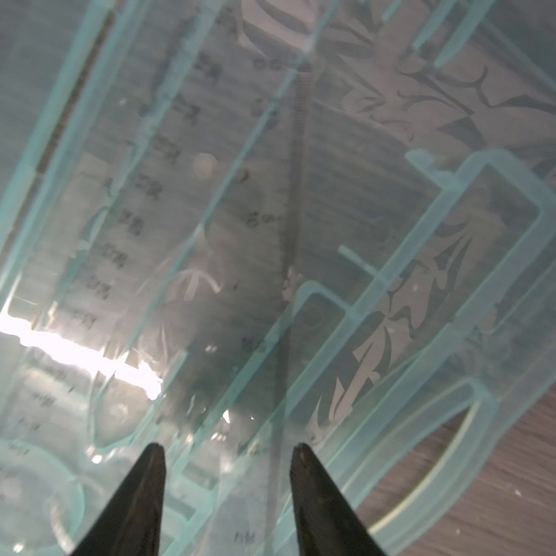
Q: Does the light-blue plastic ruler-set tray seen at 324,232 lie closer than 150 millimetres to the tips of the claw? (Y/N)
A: Y.
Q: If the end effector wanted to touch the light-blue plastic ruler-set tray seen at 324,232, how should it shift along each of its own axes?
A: Right by 25 millimetres, then up by 58 millimetres, then forward by 27 millimetres.
